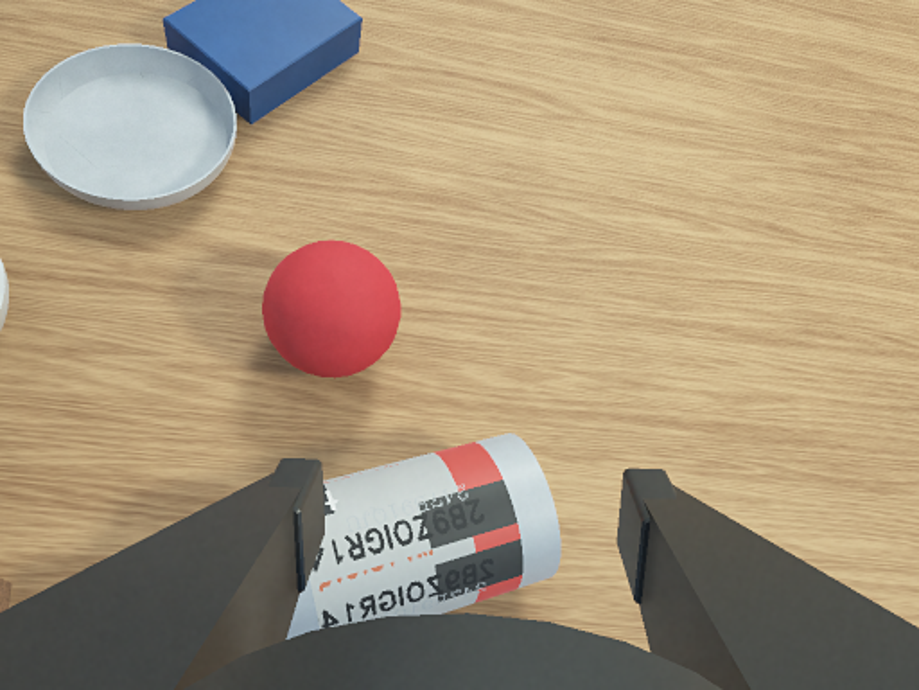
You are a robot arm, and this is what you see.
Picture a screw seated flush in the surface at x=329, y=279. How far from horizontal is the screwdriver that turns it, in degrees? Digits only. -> 83
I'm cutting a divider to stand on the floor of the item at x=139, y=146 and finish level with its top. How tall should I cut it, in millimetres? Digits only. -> 13
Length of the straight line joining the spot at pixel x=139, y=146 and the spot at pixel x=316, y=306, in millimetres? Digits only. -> 144
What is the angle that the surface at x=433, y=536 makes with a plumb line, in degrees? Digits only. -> 79
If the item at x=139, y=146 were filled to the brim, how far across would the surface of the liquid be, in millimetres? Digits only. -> 89
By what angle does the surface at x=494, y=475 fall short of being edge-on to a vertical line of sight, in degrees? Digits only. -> 71
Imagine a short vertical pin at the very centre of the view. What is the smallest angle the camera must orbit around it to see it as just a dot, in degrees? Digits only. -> 28
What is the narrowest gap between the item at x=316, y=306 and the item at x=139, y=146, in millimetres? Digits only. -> 62
